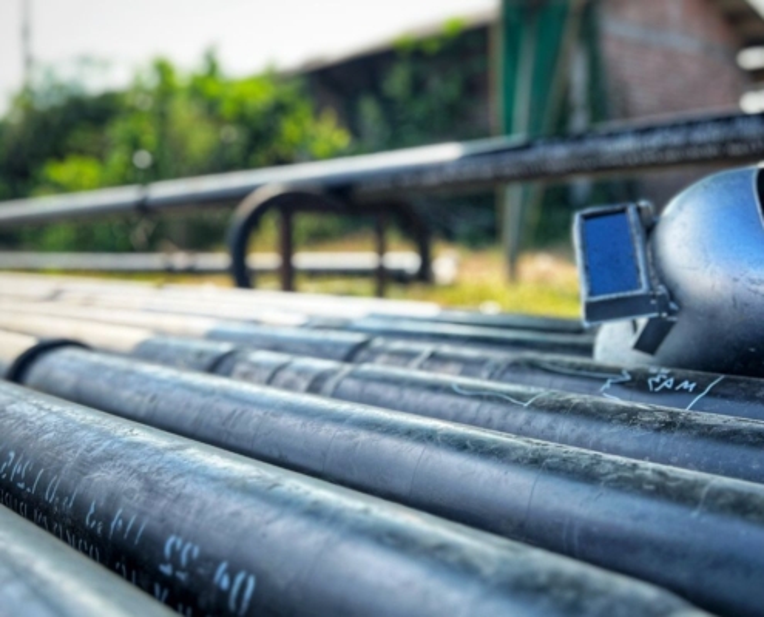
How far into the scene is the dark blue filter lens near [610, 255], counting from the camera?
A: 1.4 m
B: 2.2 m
A

